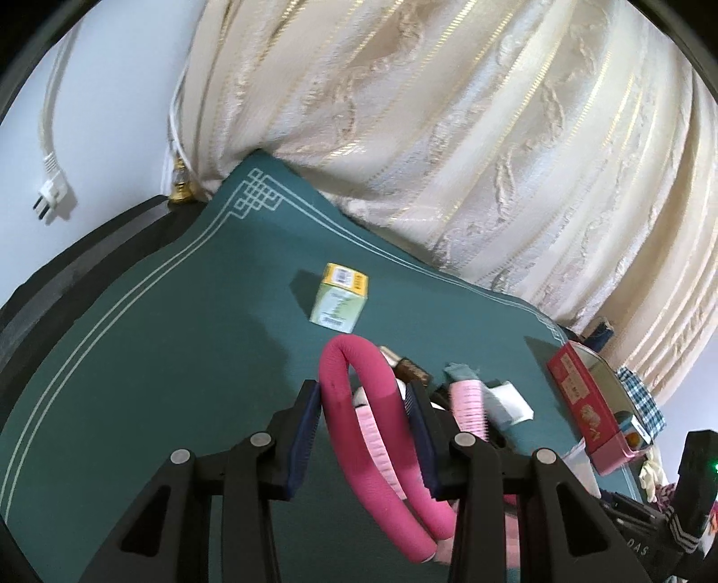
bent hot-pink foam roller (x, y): [341, 404]
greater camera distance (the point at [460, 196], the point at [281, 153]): The point at [460, 196].
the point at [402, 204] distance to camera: 0.449 meters.
